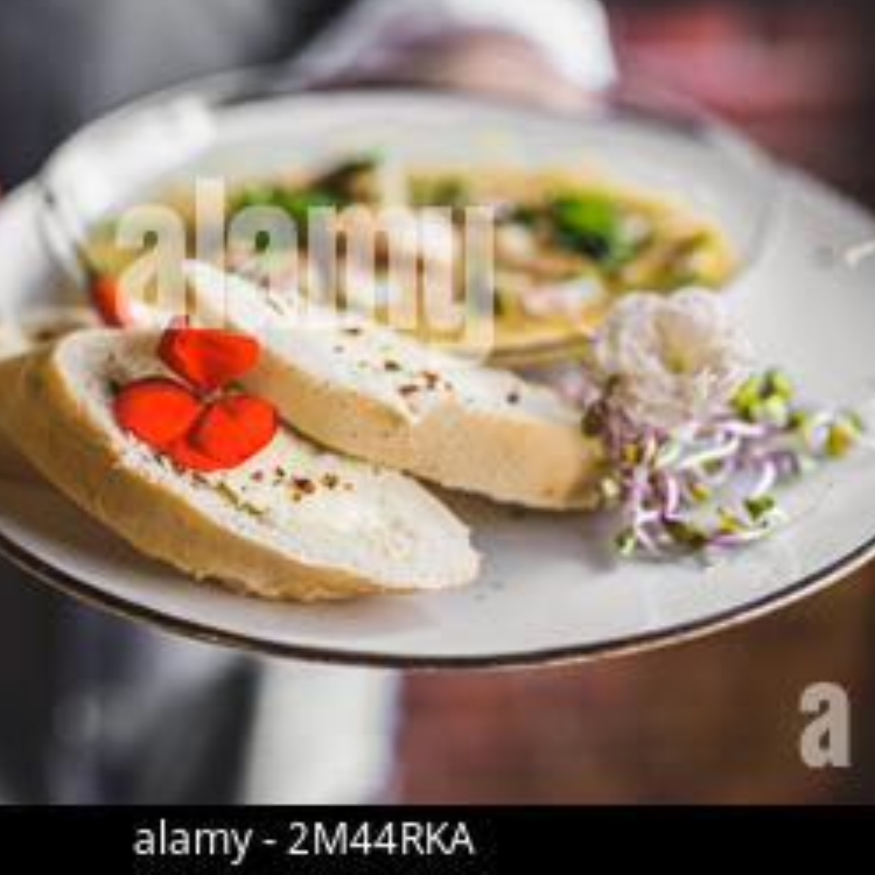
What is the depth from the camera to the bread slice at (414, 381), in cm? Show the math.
Edges: (197, 316), (599, 460)
Actual size across the view ≈ 15.0 cm
Size in pixels = √((599 − 197)² + (460 − 316)²) = 427 px
Focal length ≈ 1720 px
Depth = focal length × actual size ÷ size in pixels = 1720 × 15.0 ÷ 427 = 60.4 cm
